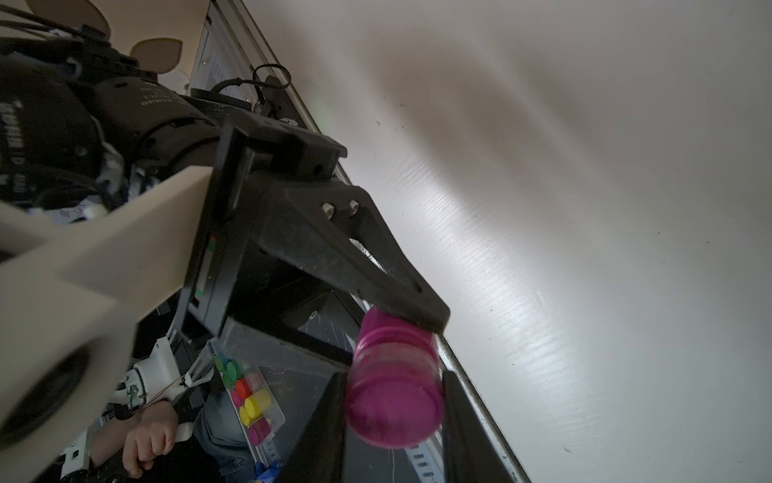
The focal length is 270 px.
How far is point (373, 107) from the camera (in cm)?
28.7
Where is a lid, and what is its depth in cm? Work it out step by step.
Location: (393, 410)
Endpoints: (349, 369), (443, 395)
Apparent size = √((443 − 349)² + (395 − 369)²) = 98 px
Actual size ≈ 3.0 cm
Distance = focal length × actual size / apparent size = 270 × 3.0 / 98 = 8.3 cm
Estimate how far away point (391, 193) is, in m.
0.289
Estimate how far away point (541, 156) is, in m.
0.210
